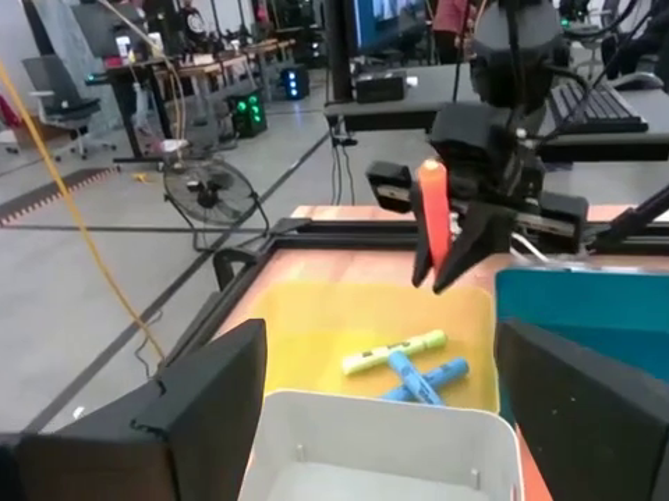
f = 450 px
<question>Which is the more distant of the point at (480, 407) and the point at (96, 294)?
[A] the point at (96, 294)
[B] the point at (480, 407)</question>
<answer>[A]</answer>
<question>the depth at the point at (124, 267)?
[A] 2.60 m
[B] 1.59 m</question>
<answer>[A]</answer>
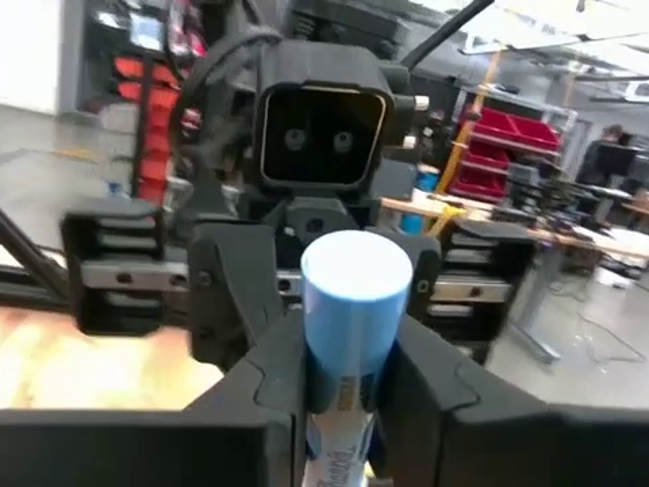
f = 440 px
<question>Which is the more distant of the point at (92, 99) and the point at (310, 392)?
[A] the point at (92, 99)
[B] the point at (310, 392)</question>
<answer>[A]</answer>
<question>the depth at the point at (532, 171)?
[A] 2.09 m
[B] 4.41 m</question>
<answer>[B]</answer>
